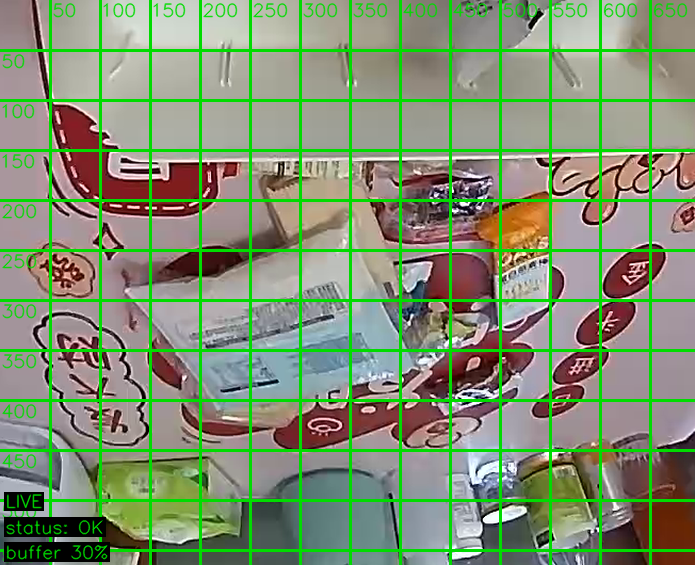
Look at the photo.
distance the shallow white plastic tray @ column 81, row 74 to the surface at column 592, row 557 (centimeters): 71.7
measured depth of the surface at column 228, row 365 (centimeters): 42.8
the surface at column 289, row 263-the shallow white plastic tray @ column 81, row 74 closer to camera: shallow white plastic tray @ column 81, row 74
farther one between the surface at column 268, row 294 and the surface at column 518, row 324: surface at column 518, row 324
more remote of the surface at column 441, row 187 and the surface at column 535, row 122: surface at column 441, row 187
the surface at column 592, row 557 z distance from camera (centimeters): 68.2
